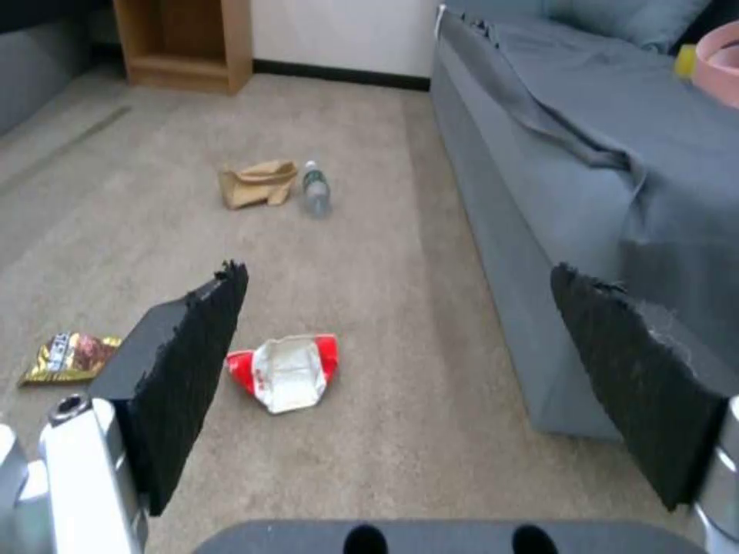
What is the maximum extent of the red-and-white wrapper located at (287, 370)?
138 millimetres
